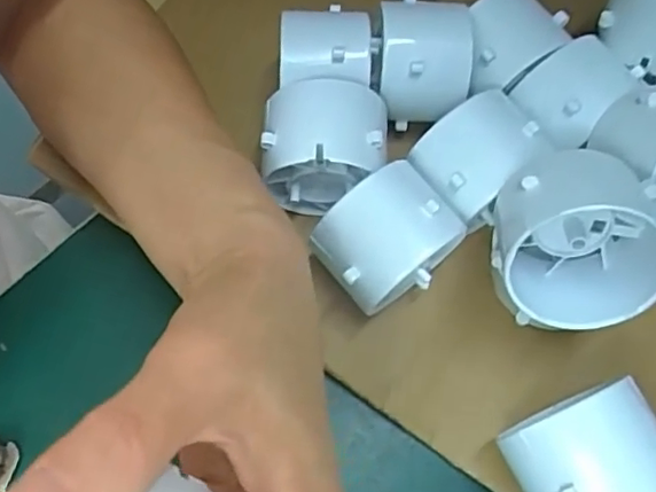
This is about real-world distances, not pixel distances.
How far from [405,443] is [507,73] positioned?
14.8cm

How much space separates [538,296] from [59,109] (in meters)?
0.19

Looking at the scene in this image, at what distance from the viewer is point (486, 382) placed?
26.3 centimetres

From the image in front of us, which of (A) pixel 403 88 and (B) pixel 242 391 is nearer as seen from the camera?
(B) pixel 242 391

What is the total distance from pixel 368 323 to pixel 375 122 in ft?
0.26

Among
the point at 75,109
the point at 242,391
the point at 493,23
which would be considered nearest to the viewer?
the point at 242,391

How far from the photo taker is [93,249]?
0.28m

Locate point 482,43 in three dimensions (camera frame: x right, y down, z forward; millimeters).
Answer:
(61, -80, 268)

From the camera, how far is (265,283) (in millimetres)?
187

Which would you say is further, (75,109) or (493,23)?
(493,23)

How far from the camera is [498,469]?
0.26m

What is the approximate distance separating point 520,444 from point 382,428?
58 millimetres

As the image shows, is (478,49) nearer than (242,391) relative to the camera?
No

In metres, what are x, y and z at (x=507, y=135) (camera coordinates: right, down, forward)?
(0.066, -0.041, 0.251)

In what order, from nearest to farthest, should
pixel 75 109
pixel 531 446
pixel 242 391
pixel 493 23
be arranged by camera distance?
pixel 242 391 < pixel 531 446 < pixel 75 109 < pixel 493 23

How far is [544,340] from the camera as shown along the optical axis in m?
0.27

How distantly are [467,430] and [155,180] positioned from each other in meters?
0.15

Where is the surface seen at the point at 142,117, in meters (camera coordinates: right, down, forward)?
(-0.066, -0.046, 0.235)

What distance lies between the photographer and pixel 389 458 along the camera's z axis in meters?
0.26

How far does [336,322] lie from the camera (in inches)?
10.63

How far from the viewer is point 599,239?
0.24 metres

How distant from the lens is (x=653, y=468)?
0.706ft
